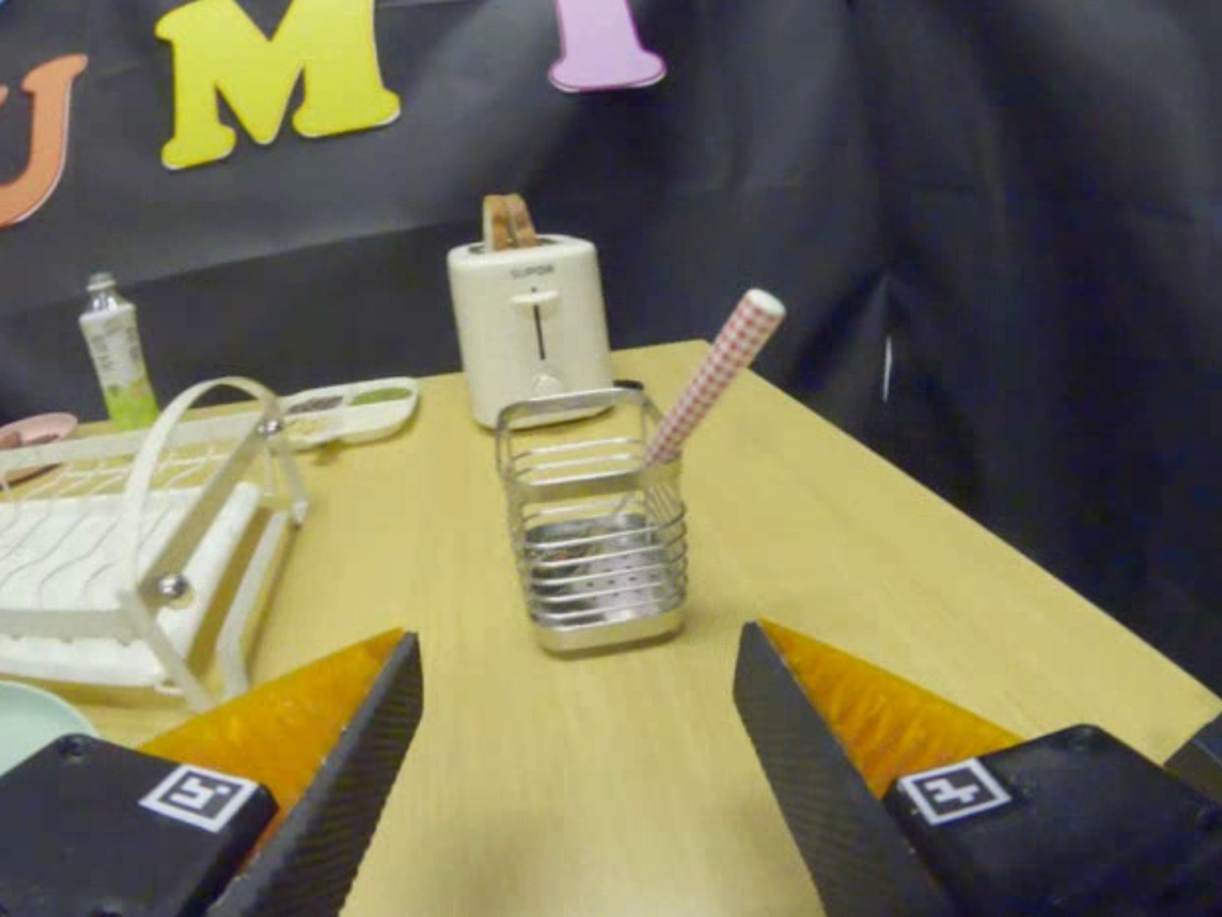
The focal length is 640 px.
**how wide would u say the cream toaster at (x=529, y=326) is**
Around 117 mm

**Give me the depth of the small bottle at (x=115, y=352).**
Around 525 mm

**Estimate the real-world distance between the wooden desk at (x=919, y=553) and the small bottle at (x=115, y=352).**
Around 722 mm

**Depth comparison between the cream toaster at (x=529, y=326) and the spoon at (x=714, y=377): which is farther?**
The cream toaster

